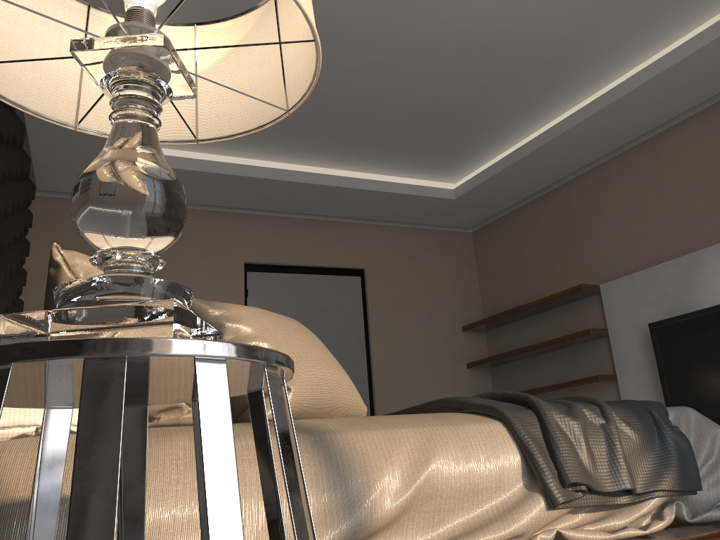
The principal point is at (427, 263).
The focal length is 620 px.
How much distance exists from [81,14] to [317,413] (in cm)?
110

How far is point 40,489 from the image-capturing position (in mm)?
752

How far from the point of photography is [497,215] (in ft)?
18.3

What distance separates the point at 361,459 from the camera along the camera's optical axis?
1281 millimetres

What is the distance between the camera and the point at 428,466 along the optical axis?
52.1 inches

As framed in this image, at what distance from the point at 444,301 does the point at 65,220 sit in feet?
9.75

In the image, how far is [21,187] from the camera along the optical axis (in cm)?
350

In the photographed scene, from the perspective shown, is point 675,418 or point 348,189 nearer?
point 675,418

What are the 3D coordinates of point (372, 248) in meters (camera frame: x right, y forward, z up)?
(-0.48, 5.30, 0.13)

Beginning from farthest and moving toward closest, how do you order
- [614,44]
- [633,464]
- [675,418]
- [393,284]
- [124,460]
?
1. [393,284]
2. [614,44]
3. [675,418]
4. [633,464]
5. [124,460]

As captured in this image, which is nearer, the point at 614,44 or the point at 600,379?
the point at 614,44

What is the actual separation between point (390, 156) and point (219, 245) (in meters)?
1.48

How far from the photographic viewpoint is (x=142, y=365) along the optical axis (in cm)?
57

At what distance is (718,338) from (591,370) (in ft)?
3.64

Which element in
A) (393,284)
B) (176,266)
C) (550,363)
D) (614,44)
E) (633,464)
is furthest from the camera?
(393,284)

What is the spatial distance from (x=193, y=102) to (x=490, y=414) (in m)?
1.01

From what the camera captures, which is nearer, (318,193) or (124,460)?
(124,460)

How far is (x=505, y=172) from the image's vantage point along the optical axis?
4.67 meters

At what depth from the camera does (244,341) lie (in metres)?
1.64

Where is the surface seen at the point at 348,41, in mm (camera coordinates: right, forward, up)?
(-429, 3342, 1203)

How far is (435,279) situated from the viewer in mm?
5486

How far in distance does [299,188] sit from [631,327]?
258 cm

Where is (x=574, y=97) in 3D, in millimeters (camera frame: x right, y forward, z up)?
(970, 4104, 1104)
